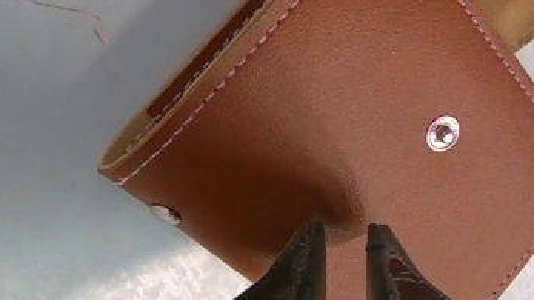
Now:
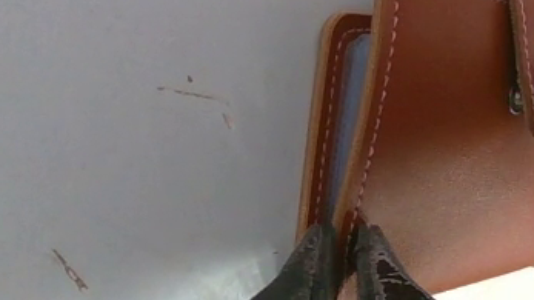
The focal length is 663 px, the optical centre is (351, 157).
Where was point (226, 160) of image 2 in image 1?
[104, 77]
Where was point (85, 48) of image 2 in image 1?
out of view
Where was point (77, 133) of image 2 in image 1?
out of view
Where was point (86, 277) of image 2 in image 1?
out of view
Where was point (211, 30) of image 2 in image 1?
out of view
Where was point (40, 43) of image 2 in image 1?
out of view
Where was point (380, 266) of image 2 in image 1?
on the gripper
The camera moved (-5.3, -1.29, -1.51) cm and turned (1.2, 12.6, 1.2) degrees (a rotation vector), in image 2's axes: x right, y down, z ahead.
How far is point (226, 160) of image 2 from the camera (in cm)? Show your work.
Match in image 1: (104, 77)
Lens distortion: small
With the camera's turn undone = (104, 77) rotated by (-1.2, -12.6, -1.2) degrees = (-81, 90)
Parallax in x = -81 − 226 = -307 px
Pixels from centre = -81 − 351 = -432 px
Depth = (focal length × move right − pixels from centre × move ahead) / parallax = (663 × (-5.3) − (-432) × (-1.51)) / (-307) = (-3513.9 − 652.32) / (-307) = -4166.22 / (-307) = 13.6 cm
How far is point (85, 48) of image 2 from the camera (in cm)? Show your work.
Match in image 1: out of view, so can't triangulate
Depth ≈ 11.0 cm
